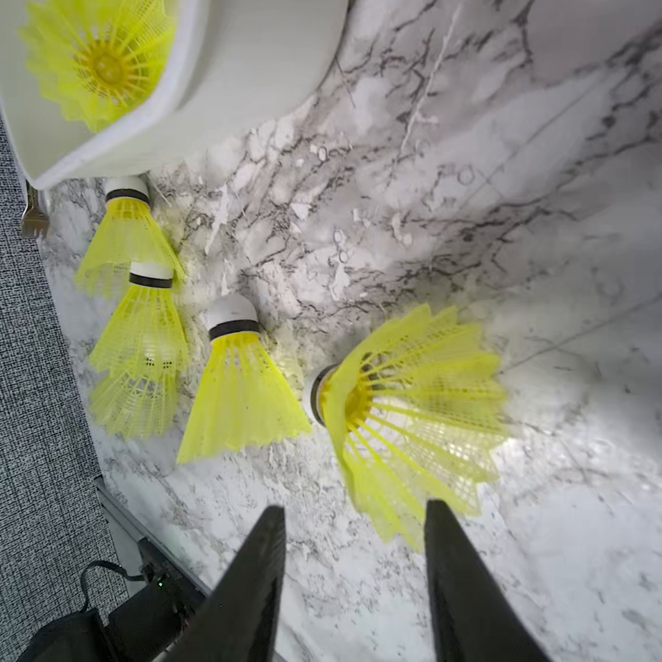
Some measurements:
Prompt: Relative to the gripper, how far over to the left or right is the shuttlecock at <248, 411> (m)?
Response: Left: 0.050 metres.

Prompt: Break down the path from the hand to the white storage box at <255, 44> into its three gripper-frame parts. (in m)
Response: Left: 0.029 metres, up: 0.105 metres, forward: 0.066 metres.

Prompt: Tell me how much farther the gripper must advance to line up with the shuttlecock at <248, 411>. (in m)
Response: 0.077 metres.

